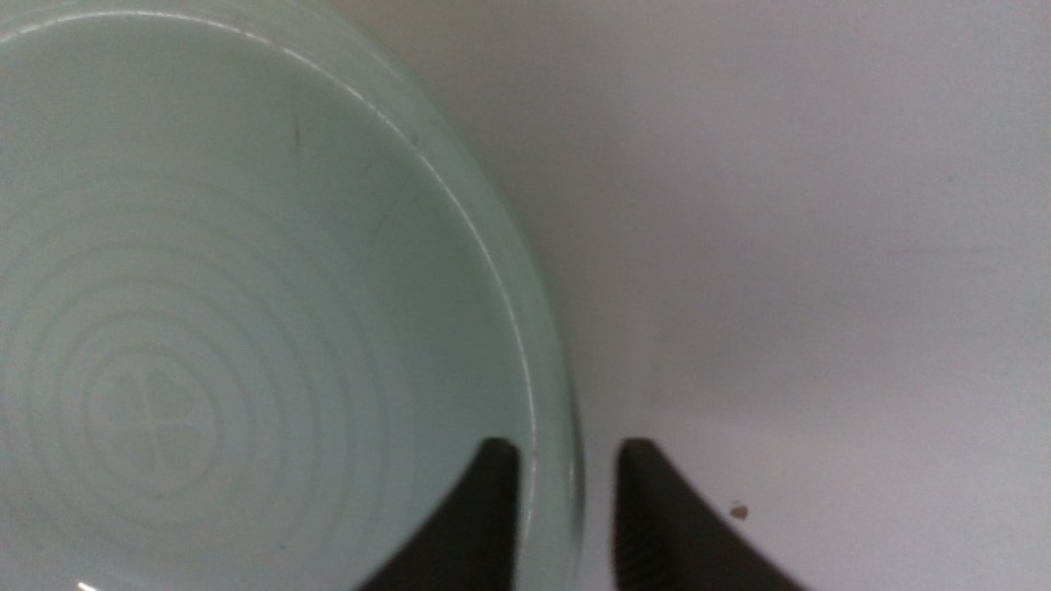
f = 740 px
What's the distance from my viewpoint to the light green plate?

13.5 cm

